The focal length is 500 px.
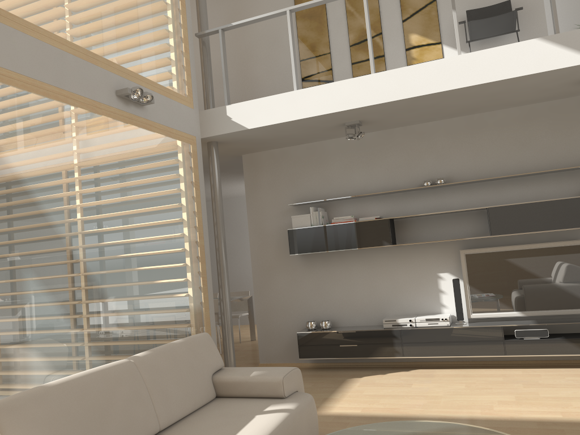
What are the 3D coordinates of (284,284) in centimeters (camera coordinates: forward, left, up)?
(622, 7, -82)

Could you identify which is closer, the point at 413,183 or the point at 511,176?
the point at 511,176

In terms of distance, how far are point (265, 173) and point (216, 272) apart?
16.4 feet

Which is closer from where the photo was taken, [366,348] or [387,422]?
[387,422]

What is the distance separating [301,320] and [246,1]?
13.6 feet

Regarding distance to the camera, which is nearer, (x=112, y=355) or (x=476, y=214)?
(x=112, y=355)

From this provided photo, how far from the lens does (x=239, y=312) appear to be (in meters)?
10.6

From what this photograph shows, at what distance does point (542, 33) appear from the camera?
5.28 metres

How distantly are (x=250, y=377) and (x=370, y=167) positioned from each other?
3265mm

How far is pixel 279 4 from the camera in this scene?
21.0ft

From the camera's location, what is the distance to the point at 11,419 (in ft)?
6.82

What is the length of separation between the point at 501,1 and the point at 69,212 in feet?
16.0

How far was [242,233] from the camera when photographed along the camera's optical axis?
420 inches

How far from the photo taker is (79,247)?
3.64 metres

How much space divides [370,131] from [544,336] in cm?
282

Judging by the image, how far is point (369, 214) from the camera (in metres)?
5.87

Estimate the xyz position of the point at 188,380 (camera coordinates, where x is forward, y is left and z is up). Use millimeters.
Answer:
(3166, 641, -1026)

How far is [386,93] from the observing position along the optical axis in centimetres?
475

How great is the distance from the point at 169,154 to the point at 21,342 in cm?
228

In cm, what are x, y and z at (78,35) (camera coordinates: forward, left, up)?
(388, 163, 140)

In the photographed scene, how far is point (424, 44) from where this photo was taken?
18.7 ft

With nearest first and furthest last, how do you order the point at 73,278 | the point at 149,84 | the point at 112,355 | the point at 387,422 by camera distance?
the point at 387,422, the point at 73,278, the point at 112,355, the point at 149,84

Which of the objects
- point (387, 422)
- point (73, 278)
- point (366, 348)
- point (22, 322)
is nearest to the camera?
point (387, 422)
